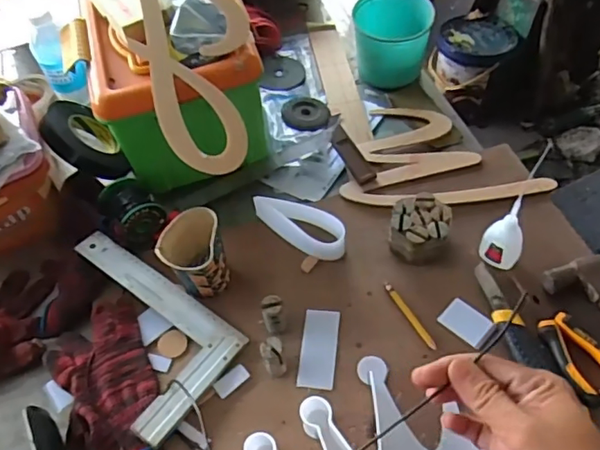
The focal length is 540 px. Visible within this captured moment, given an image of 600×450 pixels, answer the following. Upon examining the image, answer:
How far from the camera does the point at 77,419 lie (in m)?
0.561

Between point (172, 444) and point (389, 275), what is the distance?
310 mm

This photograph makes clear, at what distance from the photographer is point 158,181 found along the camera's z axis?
0.749 meters

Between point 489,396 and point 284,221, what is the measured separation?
0.373 meters

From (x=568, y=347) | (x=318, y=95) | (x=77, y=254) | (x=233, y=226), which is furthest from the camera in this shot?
(x=318, y=95)

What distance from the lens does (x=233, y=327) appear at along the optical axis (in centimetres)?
62.0

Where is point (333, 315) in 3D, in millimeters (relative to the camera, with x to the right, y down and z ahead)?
(39, 106, 627)

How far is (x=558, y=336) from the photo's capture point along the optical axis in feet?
1.875

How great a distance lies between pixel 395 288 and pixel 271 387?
0.187 m

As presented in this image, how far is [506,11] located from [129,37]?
1.228 m

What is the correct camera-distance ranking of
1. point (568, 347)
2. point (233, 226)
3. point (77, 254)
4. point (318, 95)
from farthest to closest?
1. point (318, 95)
2. point (233, 226)
3. point (77, 254)
4. point (568, 347)

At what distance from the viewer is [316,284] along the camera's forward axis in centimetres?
65.3

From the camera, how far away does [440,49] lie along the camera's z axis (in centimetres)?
149.5

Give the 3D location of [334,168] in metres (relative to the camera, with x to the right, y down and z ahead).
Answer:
(0.051, -0.082, 0.777)

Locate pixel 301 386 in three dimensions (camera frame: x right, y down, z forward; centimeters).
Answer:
(0.2, 17.6, 58.3)

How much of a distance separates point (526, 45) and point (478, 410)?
4.612 feet

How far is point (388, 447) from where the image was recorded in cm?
53.5

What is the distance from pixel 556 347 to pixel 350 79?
0.519 metres

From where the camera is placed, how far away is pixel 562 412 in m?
0.328

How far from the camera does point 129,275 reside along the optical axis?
0.663 metres

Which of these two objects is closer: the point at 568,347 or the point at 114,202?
the point at 568,347

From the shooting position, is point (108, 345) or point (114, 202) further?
point (114, 202)

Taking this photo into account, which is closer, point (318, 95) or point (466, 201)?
point (466, 201)
